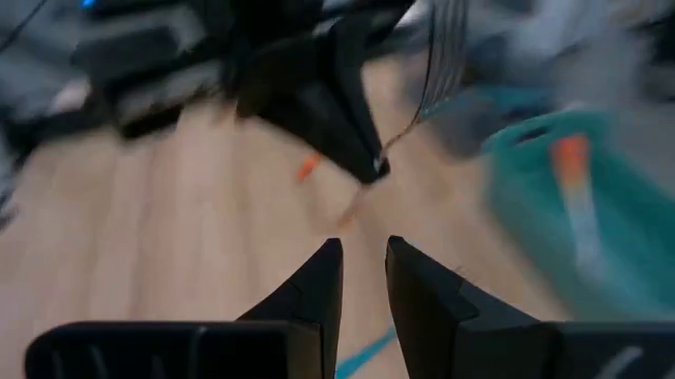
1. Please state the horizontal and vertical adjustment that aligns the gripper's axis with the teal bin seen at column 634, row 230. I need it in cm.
The gripper should go 29.1 cm right and 10.2 cm down.
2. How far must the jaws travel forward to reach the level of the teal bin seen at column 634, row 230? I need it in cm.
The teal bin seen at column 634, row 230 is 21.0 cm ahead.
